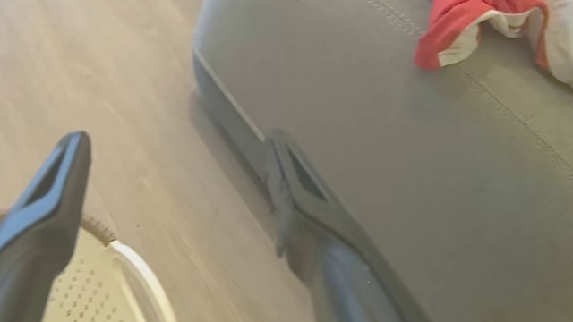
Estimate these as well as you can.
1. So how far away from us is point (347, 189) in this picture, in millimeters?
535 mm
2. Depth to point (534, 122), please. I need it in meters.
0.430 m
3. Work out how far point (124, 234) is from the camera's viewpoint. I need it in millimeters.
543 mm
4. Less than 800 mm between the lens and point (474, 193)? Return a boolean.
True
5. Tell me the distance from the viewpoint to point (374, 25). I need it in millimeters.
476 mm
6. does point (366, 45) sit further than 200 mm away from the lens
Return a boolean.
True
